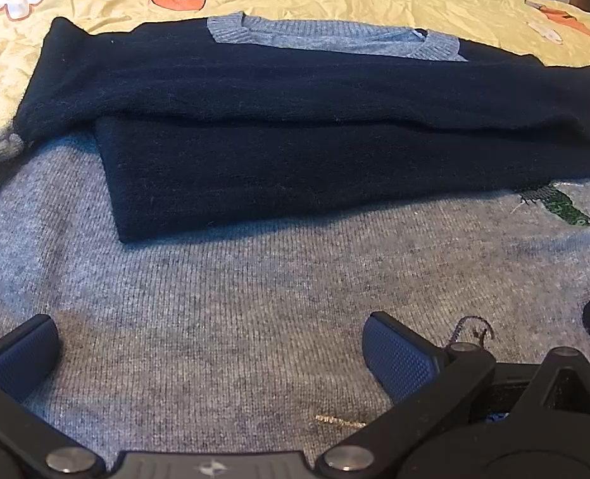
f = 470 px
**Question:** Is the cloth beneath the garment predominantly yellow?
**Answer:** Yes, the cloth beneath the garment is predominantly yellow.

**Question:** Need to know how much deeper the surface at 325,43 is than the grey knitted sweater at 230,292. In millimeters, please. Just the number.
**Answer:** 182

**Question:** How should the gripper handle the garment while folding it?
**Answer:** The gripper should grasp the fabric gently near an edge and move it slowly, so as to avoid snagging or stretching it.

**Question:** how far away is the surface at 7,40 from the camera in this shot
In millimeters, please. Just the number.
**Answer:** 305

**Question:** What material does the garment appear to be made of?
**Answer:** The garment appears to be made of a soft knitted fabric.

